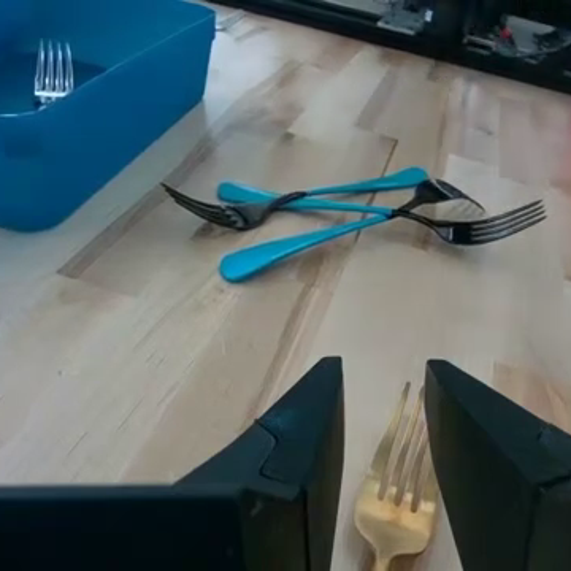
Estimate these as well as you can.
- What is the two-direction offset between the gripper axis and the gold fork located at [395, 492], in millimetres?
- right: 11 millimetres / down: 81 millimetres
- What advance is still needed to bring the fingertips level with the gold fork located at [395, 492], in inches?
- 2 inches
